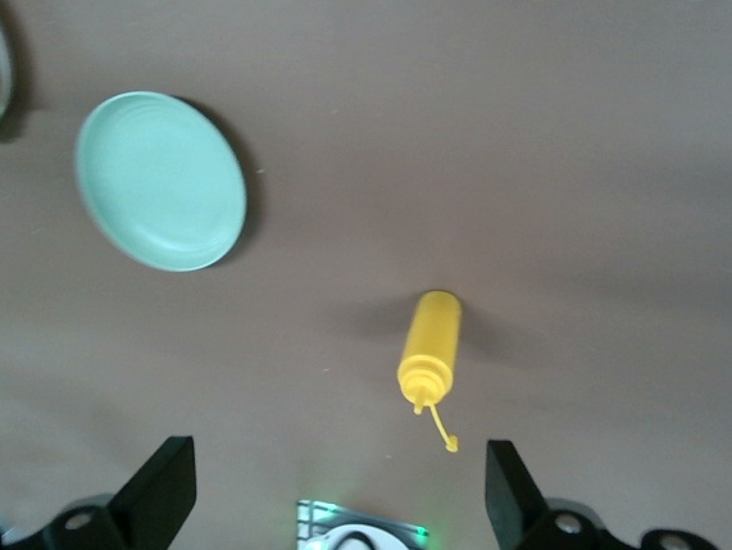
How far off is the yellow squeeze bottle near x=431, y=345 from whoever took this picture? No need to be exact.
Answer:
about 43 centimetres
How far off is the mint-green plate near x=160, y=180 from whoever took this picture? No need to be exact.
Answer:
about 56 centimetres
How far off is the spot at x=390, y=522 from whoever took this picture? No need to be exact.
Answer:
about 72 centimetres
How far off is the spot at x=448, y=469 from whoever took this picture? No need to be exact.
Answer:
about 65 centimetres
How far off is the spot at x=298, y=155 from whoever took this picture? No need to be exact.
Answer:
about 52 centimetres
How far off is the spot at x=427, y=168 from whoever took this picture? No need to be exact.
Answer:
about 49 centimetres
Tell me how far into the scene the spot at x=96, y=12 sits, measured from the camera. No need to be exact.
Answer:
about 50 centimetres
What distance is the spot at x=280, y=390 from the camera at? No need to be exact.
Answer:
about 66 centimetres
